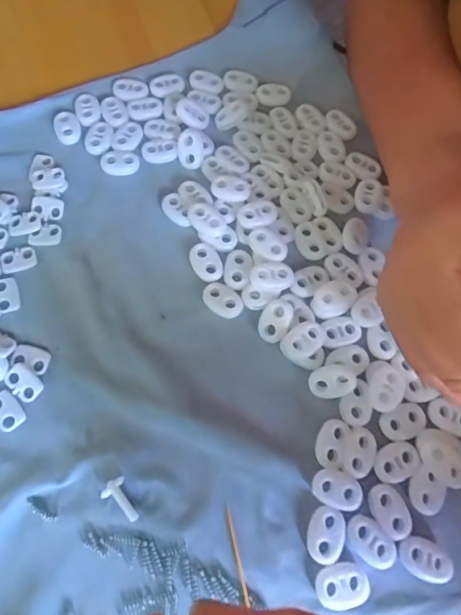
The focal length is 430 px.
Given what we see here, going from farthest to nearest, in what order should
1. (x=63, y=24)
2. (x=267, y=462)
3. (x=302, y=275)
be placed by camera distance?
(x=63, y=24)
(x=302, y=275)
(x=267, y=462)

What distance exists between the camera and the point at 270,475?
0.690 ft

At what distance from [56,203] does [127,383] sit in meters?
0.106

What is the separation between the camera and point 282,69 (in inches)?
10.89

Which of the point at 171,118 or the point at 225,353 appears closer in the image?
the point at 225,353

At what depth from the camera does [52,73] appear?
341mm

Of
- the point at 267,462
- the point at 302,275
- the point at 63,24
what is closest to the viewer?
the point at 267,462

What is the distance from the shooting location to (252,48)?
0.281 metres

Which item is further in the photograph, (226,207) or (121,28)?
(121,28)

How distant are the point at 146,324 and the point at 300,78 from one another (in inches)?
7.48

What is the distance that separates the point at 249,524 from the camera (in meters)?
0.206

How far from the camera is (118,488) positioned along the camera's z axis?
199 millimetres

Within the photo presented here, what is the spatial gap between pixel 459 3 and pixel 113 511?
0.291 meters

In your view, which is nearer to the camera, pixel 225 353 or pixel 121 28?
pixel 225 353

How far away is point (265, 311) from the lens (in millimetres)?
225

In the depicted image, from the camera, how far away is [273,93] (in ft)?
0.867

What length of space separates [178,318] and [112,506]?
8.9 centimetres

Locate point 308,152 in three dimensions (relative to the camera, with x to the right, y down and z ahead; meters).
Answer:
(0.047, -0.094, 0.257)

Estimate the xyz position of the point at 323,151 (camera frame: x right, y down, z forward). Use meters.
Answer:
(0.056, -0.095, 0.259)

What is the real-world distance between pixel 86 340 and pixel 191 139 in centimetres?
12.6

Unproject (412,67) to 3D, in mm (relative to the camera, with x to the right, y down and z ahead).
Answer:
(101, -133, 235)

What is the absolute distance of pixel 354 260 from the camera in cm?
24.4

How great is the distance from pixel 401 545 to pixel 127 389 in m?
0.139
